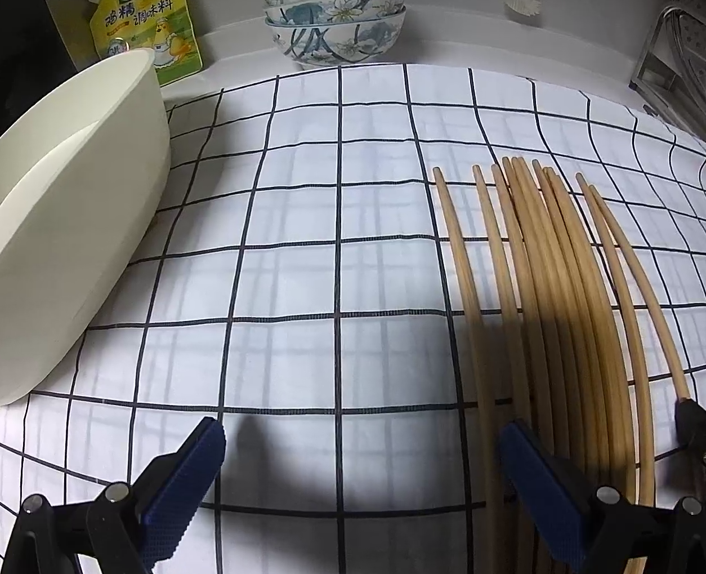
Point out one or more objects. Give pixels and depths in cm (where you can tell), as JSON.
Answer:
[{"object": "white checked cloth", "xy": [307, 284], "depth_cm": 14.9}, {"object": "large cream basin", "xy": [42, 228]}, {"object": "yellow seasoning pouch", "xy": [146, 30]}]

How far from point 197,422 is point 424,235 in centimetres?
13.0

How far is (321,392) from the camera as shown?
12.5 centimetres

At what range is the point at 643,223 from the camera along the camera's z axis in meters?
0.162

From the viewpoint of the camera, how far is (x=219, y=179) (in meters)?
0.190

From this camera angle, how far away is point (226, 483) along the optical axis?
10.8 centimetres

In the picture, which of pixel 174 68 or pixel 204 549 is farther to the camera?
pixel 174 68

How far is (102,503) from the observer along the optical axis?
0.052 m

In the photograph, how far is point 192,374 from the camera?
0.131m

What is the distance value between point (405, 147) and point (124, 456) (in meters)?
0.219

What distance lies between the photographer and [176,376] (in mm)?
131

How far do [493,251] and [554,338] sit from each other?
0.162ft

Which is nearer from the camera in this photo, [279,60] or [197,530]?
[197,530]

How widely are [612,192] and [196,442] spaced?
0.260m

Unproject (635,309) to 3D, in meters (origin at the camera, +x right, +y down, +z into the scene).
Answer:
(0.146, 0.007, 0.134)

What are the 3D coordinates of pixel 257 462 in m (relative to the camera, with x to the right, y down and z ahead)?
(-0.036, 0.064, 0.112)

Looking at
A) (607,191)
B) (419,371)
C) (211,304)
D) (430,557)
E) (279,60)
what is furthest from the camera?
(279,60)

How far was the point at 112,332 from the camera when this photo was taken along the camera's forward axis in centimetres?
14.4
